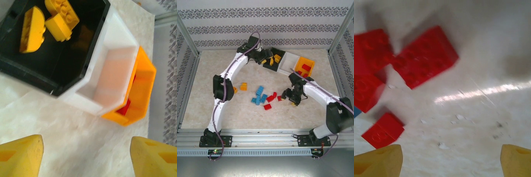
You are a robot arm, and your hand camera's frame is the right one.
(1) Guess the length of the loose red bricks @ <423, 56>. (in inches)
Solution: around 1.9 in
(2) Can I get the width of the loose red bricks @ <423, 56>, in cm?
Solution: About 3.0 cm.
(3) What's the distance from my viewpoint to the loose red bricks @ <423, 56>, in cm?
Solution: I'd estimate 11.4 cm.
